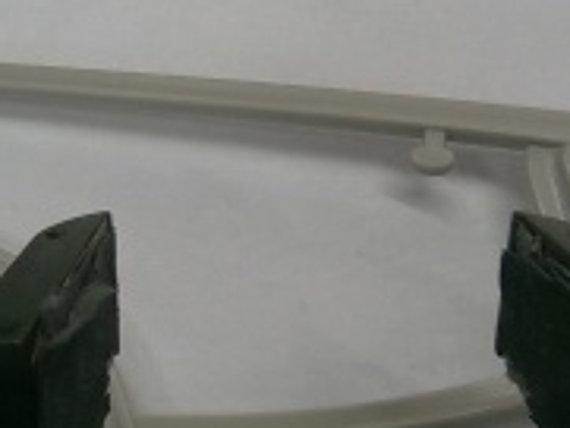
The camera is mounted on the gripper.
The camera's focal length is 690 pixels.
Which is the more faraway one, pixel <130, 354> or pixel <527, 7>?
Pixel <527, 7>.
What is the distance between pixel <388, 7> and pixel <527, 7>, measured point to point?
38mm.
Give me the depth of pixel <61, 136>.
193mm.
